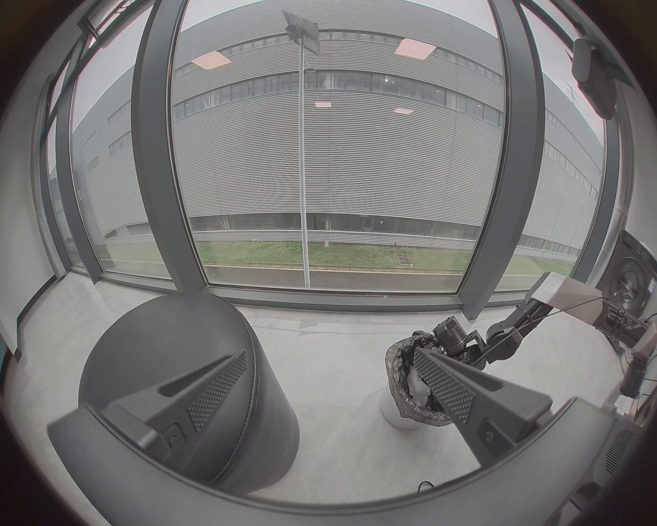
Compute the depth of the spot at (267,152) in camera coordinates.
A. 52.8 cm B. 17.8 cm C. 10.3 cm D. 30.6 cm
A
Tell me how far into the scene the spot at (357,376) sits, measured from the camera.
A. 31.2 cm B. 52.8 cm C. 89.3 cm
B
What's the depth to the spot at (423,169)?
A. 35.6 cm B. 80.2 cm C. 53.4 cm
C
For this image, determine the depth of the spot at (228,296).
A. 573.0 cm B. 296.4 cm C. 153.3 cm D. 79.3 cm
D
